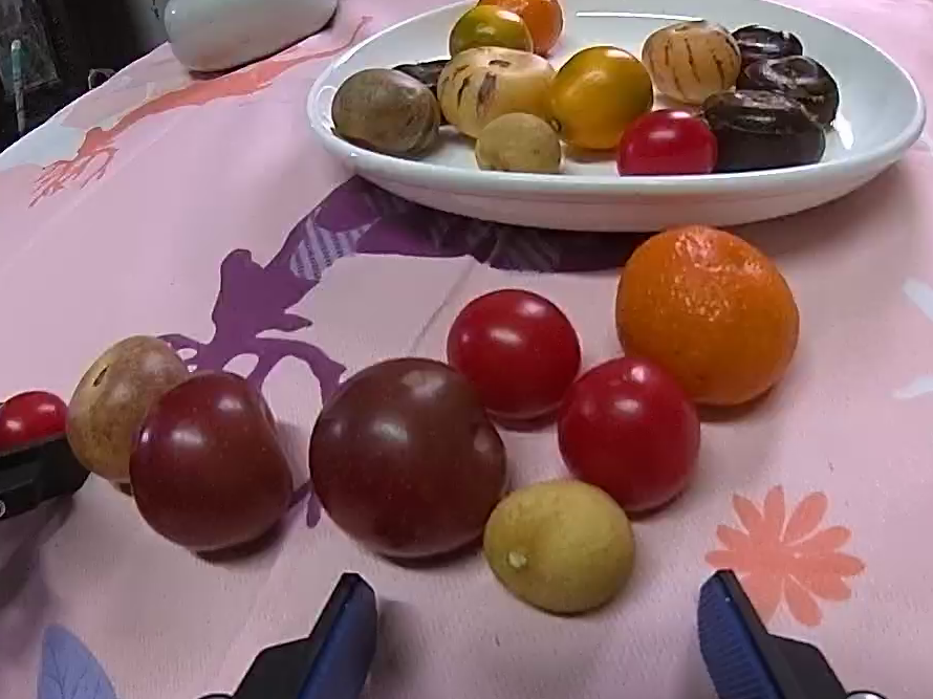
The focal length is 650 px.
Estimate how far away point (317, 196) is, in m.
0.232
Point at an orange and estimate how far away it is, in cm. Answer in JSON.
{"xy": [703, 302], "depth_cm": 13.4}
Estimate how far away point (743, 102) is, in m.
0.191
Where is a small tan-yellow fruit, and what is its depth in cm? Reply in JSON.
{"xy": [558, 543], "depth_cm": 11.1}
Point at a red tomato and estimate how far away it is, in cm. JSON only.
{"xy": [628, 434], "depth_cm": 12.3}
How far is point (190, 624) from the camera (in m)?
0.127
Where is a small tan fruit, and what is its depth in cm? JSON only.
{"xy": [517, 140], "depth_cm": 19.0}
